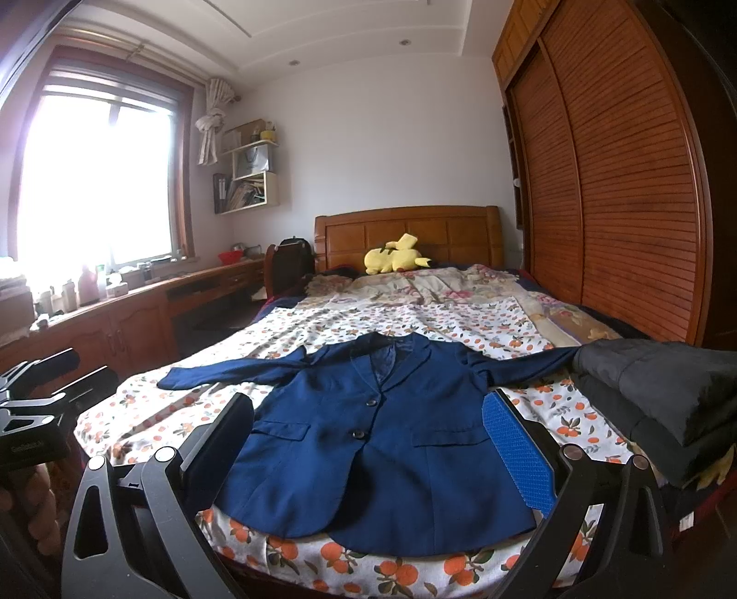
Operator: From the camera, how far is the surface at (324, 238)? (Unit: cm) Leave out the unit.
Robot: 223
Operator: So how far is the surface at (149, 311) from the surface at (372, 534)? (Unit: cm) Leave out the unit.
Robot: 146
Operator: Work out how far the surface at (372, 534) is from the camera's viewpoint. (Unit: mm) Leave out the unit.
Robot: 253
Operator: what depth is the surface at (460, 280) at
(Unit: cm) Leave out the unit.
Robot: 170
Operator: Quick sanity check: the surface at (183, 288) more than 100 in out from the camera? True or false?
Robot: False
